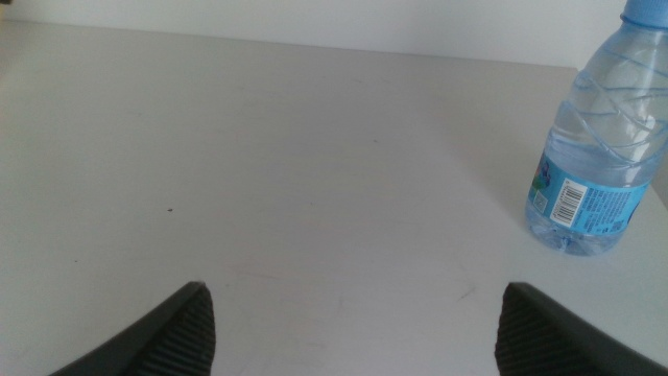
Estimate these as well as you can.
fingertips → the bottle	22.9 centimeters.
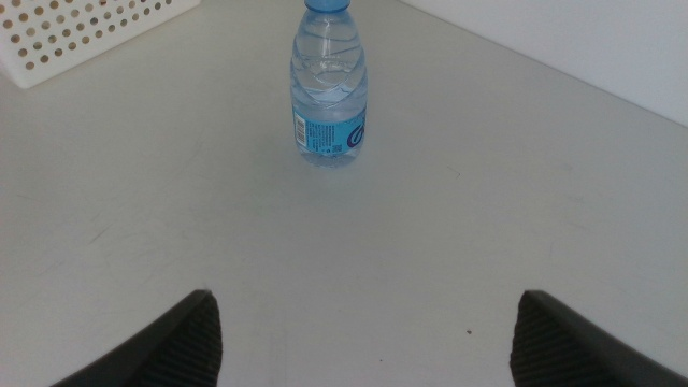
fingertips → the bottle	28.0 centimeters.
